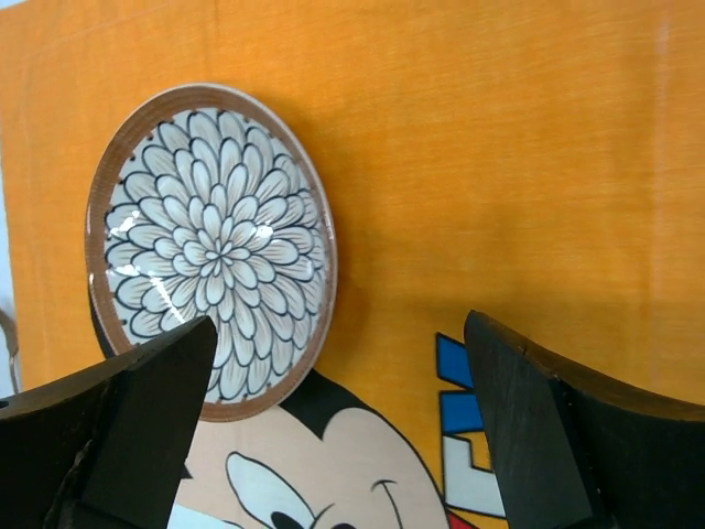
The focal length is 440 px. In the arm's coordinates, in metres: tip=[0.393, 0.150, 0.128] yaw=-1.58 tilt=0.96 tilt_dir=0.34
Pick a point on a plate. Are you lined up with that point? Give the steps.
Plate: pixel (209, 220)
Where the gripper would land if it went straight down: (423, 302)
Gap right in the picture ≈ -0.144 m
Gap up in the picture ≈ 0.053 m
Picture right, in the arm's axes = (cos(yaw), sin(yaw)) = (cos(-1.58), sin(-1.58)) = (-0.009, -1.000)
Picture up, in the arm's axes = (-sin(yaw), cos(yaw)) = (1.000, -0.009)
Move = gap right × picture right + gap up × picture up = -0.144 × (-0.009, -1.000) + 0.053 × (1.000, -0.009) = (0.054, 0.144) m
Target = tip + move = (0.393, 0.150) + (0.054, 0.144) = (0.447, 0.294) m
Length of the move = √(0.054² + 0.144²) = 0.154 m
Lined up (within 0.02 m)? 0.154 ≥ 0.02, so no
